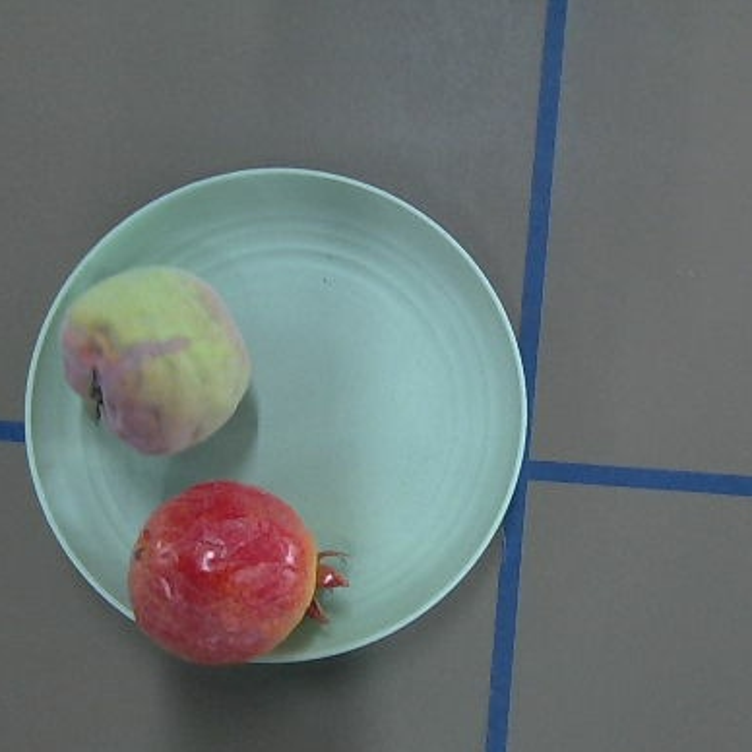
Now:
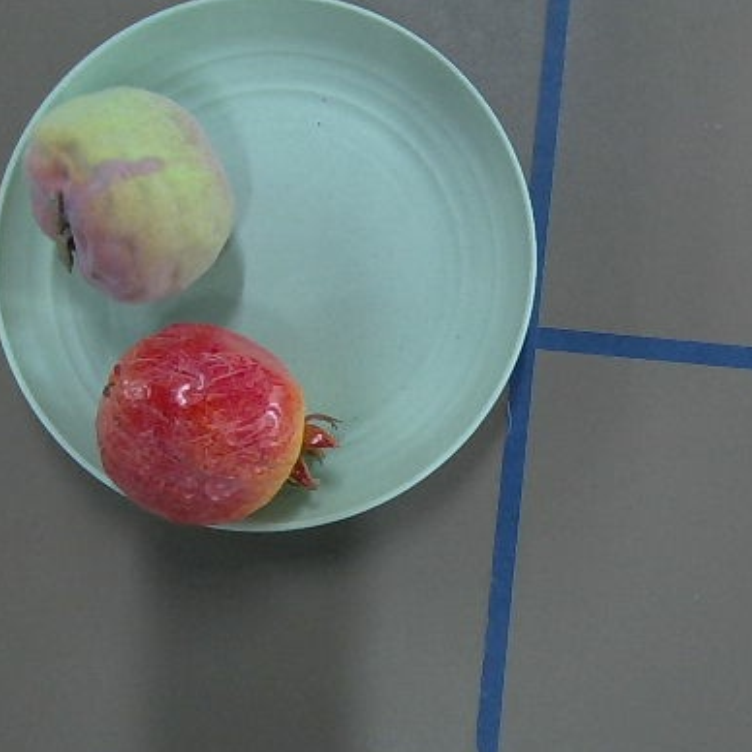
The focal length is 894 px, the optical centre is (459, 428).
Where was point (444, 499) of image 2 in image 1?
[446, 621]
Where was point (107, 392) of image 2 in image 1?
[138, 555]
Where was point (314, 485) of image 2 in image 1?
[327, 619]
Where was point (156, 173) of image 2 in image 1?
[182, 350]
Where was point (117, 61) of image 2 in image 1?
[139, 230]
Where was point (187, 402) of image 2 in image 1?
[211, 570]
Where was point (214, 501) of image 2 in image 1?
[236, 649]
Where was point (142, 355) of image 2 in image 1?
[169, 523]
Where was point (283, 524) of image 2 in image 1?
[299, 654]
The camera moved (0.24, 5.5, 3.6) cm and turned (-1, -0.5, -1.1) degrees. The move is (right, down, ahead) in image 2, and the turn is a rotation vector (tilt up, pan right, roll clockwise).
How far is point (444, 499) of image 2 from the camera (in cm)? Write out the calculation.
Same point in image 1: (446, 621)
Lens distortion: small
With the camera's turn undone = (446, 621) rotated by (1, 0.5, 1.1) degrees = (450, 605)
Disparity in y = 605 - 499 = 106 px
Pixels from centre = 605 - 428 = 177 px
Depth = (focal length * move down - pixels from centre * move ahead) / disparity = (894 * 5.5 - 177 * 3.6) / 106 = (4917 - 637.2) / 106 = 4279.8 / 106 = 40.4 cm
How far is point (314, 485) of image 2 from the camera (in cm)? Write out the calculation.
Same point in image 1: (327, 619)
Lens distortion: small
With the camera's turn undone = (327, 619) rotated by (1, 0.5, 1.1) degrees = (332, 600)
Disparity in y = 600 - 485 = 115 px
Pixels from centre = 600 - 428 = 172 px
Depth = (focal length * move down - pixels from centre * move ahead) / disparity = (894 * 5.5 - 172 * 3.6) / 115 = (4917 - 619.2) / 115 = 4297.8 / 115 = 37.4 cm
